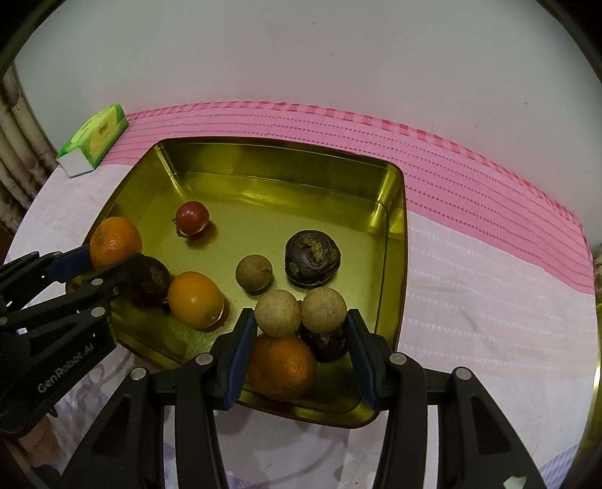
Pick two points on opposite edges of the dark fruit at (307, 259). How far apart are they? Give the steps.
Real size ≈ 3.7 cm
Opposite edges: (285, 259), (340, 259)
Size in the image = 340 - 285 = 55 px
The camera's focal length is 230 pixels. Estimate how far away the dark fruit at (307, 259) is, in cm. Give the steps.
Depth = focal length * real size / size in the image = 230 * 3.7 / 55 = 15.5 cm
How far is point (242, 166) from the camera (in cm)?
20.2
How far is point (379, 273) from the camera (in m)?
0.168
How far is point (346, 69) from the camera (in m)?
0.215
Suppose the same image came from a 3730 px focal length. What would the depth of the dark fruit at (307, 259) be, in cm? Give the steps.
Depth = focal length * real size / size in the image = 3730 * 3.7 / 55 = 250.9 cm
